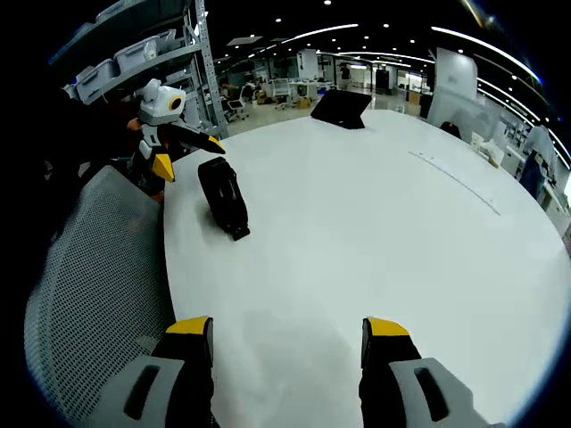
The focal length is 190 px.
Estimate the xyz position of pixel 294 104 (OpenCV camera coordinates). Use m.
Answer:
(0.167, -2.704, 3.579)

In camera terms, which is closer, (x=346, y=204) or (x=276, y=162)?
(x=346, y=204)

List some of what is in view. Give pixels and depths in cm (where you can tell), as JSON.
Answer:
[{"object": "grey mesh chair", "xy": [99, 267]}, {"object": "tape measure", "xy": [223, 196], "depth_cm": 22.9}]

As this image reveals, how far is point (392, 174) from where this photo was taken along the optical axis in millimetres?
321

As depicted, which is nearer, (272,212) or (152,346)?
(152,346)

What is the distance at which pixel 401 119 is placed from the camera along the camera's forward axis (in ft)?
2.21

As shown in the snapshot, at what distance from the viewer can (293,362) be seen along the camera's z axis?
0.435ft

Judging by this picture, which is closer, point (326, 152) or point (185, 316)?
point (185, 316)

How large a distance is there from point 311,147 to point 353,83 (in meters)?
5.56

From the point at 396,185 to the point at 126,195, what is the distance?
1.611ft

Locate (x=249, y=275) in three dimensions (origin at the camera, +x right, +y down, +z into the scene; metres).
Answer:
(-0.042, 0.055, 0.200)

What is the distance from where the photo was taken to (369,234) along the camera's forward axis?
8.85 inches

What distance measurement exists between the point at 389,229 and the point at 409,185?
5.41 inches

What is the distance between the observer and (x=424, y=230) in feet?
0.71

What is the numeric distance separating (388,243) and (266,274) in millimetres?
152

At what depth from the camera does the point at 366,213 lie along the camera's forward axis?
25.1 cm

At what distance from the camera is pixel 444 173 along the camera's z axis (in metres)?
0.33

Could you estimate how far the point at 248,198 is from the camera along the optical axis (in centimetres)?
29.9
